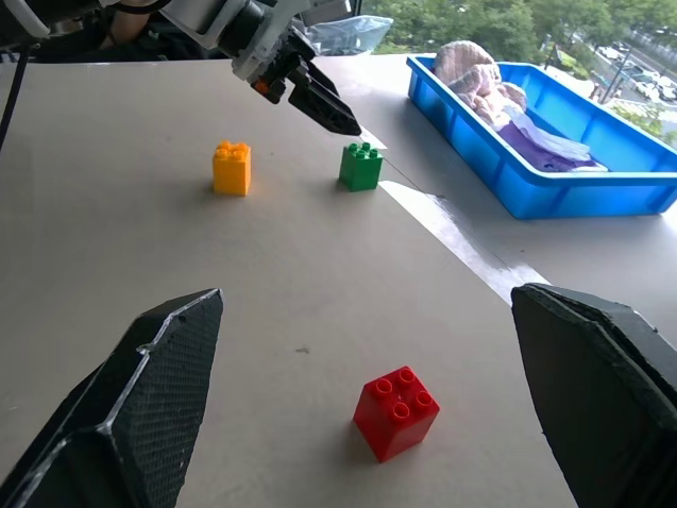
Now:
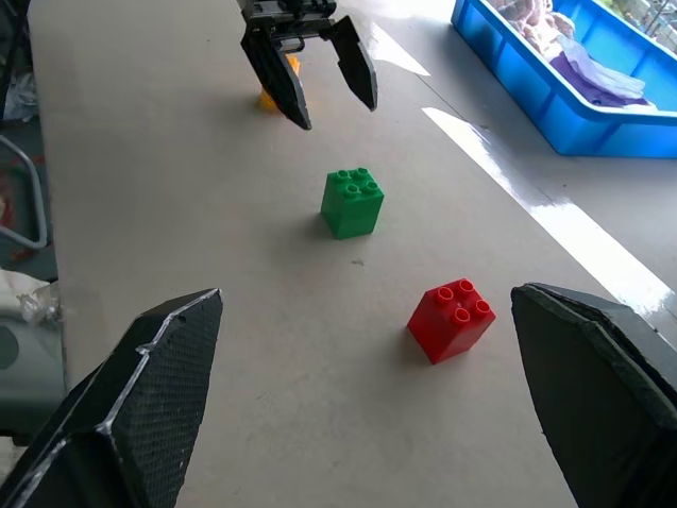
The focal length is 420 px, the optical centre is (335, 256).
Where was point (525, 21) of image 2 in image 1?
[475, 93]
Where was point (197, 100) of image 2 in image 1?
[151, 189]
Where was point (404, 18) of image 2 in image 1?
[363, 95]
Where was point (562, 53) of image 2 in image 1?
[511, 122]
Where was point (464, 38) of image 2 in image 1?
[421, 110]
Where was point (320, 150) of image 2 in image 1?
[272, 232]
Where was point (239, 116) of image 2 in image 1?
[193, 202]
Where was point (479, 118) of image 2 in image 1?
[436, 188]
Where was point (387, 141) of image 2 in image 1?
[341, 218]
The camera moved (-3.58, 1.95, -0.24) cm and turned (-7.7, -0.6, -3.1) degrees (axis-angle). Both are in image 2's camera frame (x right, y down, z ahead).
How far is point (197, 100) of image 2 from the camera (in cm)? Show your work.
Match in image 1: (151, 189)
Lens distortion: small
Corrected for the turn = (151, 189) rotated by (7.7, 0.6, 3.1) degrees = (156, 120)
Parallax in x = 156 − 197 = -41 px
Pixels from centre = 156 − 335 = -179 px
Depth = (focal length × move right − pixels from centre × move ahead) ÷ parallax = (420 × (-3.58) − (-179) × (-0.24)) ÷ (-41) = (-1503.6 − 42.96) ÷ (-41) = -1546.56 ÷ (-41) = 37.7 cm
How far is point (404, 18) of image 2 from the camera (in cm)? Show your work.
Match in image 1: (363, 95)
Lens distortion: small
Corrected for the turn = (363, 95) rotated by (7.7, 0.6, 3.1) degrees = (380, 28)
Parallax in x = 380 − 404 = -24 px
Pixels from centre = 380 − 335 = 45 px
Depth = (focal length × move right − pixels from centre × move ahead) ÷ parallax = (420 × (-3.58) − 45 × (-0.24)) ÷ (-24) = (-1503.6 − (-10.8)) ÷ (-24) = -1492.8 ÷ (-24) = 62.2 cm
